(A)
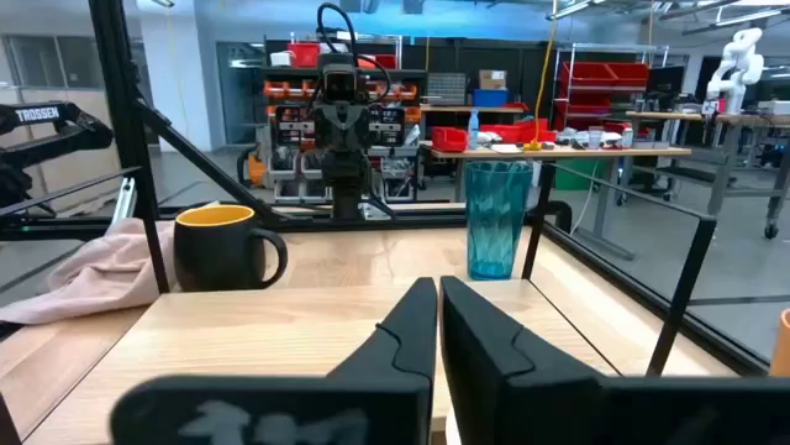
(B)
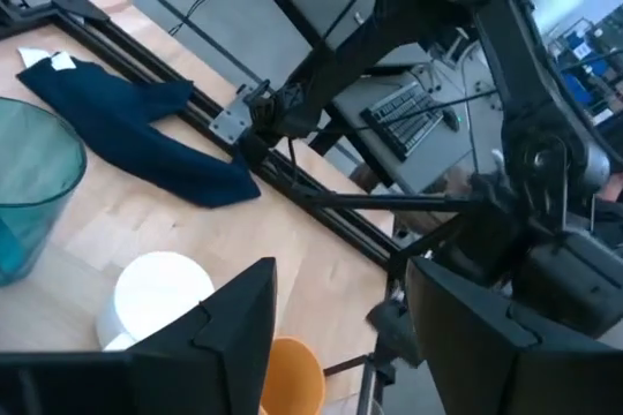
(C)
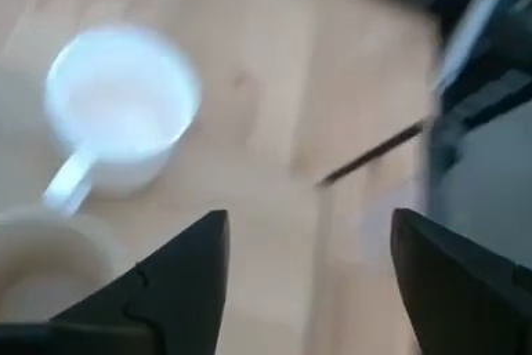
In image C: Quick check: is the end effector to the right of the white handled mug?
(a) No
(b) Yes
(b) Yes
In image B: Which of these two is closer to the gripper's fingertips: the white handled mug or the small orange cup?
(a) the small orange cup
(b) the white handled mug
(b) the white handled mug
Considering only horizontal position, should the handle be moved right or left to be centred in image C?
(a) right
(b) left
(a) right
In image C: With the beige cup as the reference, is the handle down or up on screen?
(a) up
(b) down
(a) up
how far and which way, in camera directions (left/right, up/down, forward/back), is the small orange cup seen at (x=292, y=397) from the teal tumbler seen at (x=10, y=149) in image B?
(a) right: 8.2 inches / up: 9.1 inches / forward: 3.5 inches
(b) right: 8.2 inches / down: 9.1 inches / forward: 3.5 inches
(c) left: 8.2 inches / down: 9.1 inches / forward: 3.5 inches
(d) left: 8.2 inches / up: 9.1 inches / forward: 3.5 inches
(b) right: 8.2 inches / down: 9.1 inches / forward: 3.5 inches
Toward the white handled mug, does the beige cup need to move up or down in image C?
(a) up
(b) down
(a) up
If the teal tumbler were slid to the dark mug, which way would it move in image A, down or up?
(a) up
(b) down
(b) down
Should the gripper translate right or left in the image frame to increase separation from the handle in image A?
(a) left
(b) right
(b) right
